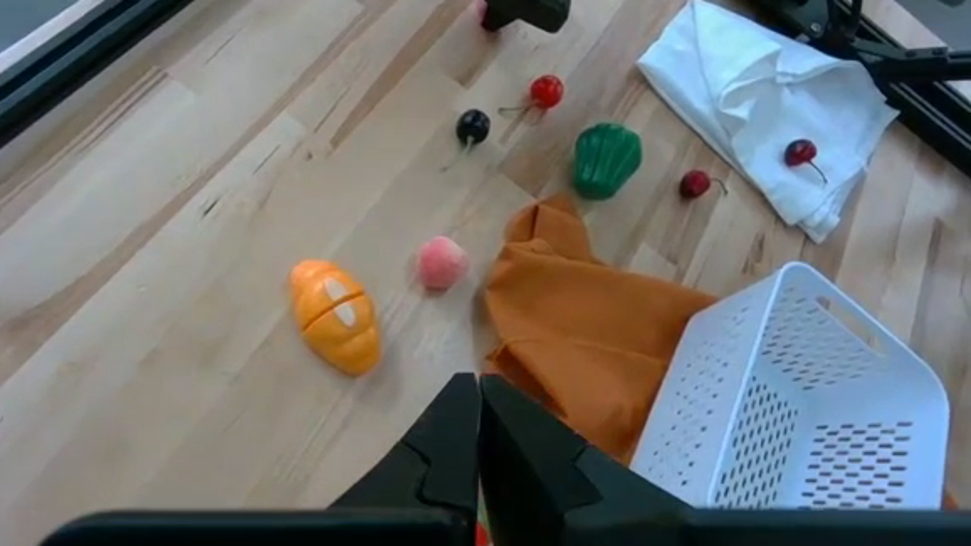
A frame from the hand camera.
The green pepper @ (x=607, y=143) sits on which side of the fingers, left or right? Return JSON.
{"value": "right"}
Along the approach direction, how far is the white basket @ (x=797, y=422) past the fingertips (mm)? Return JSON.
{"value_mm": 260}
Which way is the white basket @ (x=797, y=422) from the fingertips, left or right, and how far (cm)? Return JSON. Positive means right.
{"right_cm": 26.3}
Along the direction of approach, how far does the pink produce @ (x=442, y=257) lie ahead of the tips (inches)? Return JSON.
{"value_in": 9.2}
